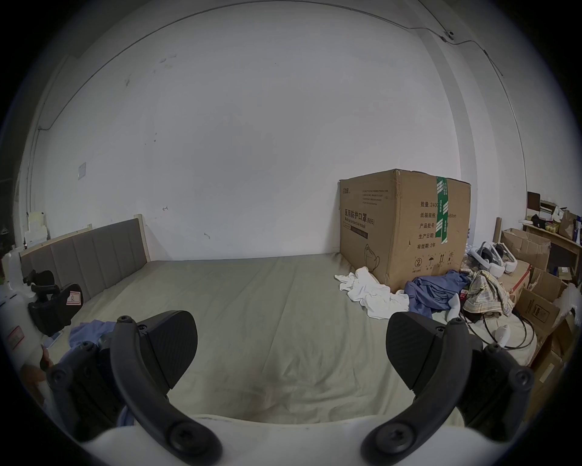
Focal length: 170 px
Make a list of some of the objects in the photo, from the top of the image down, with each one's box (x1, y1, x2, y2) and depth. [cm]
1. large cardboard box: [340, 169, 470, 292]; 53.4 cm
2. white cloth: [334, 267, 409, 319]; 62.3 cm

